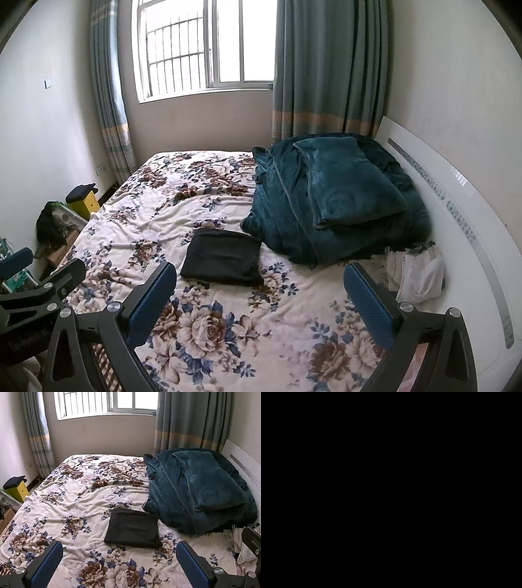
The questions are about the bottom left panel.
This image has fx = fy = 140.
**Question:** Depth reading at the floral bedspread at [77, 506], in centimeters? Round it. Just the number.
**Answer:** 95

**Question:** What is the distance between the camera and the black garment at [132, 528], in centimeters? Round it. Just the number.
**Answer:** 79

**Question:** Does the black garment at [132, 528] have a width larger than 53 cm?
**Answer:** no

